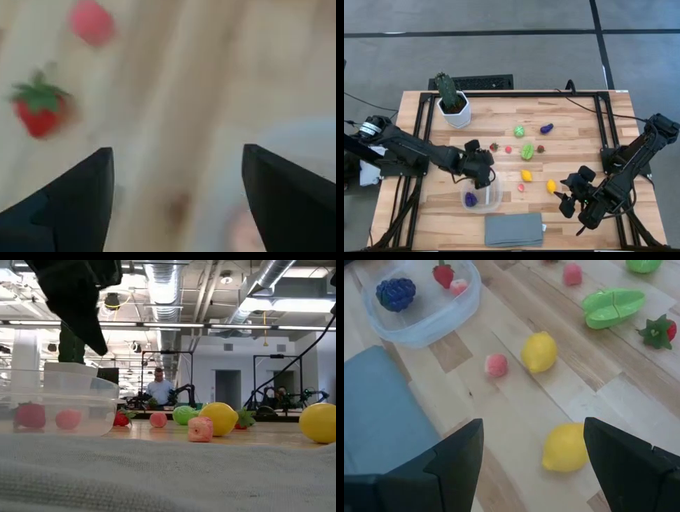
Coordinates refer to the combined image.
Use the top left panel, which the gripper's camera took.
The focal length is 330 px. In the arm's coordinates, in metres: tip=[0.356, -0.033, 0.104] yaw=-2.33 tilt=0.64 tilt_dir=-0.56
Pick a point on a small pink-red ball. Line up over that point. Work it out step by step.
Small pink-red ball: at (91, 20)
Going straight down, the gripper lands at: (188, 178)
Offset right in the picture ~ -0.060 m
Offset up in the picture ~ 0.106 m
Picture right, in the arm's axes = (cos(yaw), sin(yaw)) = (cos(-2.33), sin(-2.33)) = (-0.688, -0.725)
Picture up, in the arm's axes = (-sin(yaw), cos(yaw)) = (0.725, -0.688)
Move = offset right * picture right + offset up * picture up = -0.060 * (-0.688, -0.725) + 0.106 * (0.725, -0.688) = (0.118, -0.029) m
New position = tip + move = (0.356, -0.033) + (0.118, -0.029) = (0.474, -0.062) m
Distance to move = sqrt(0.118**2 + (-0.029)**2) = 0.122 m
Lined up to begin with (within 0.02 m)? 0.122 >= 0.02, so no
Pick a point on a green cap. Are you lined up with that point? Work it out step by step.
Green cap: at (39, 107)
Going straight down, the gripper lands at: (188, 178)
Offset right in the picture ~ -0.092 m
Offset up in the picture ~ 0.044 m
Picture right, in the arm's axes = (cos(yaw), sin(yaw)) = (cos(-2.33), sin(-2.33)) = (-0.688, -0.725)
Picture up, in the arm's axes = (-sin(yaw), cos(yaw)) = (0.725, -0.688)
Move = offset right * picture right + offset up * picture up = -0.092 * (-0.688, -0.725) + 0.044 * (0.725, -0.688) = (0.095, 0.036) m
New position = tip + move = (0.356, -0.033) + (0.095, 0.036) = (0.451, 0.003) m
Distance to move = sqrt(0.095**2 + 0.036**2) = 0.102 m
Lined up (within 0.02 m)? 0.102 >= 0.02, so no
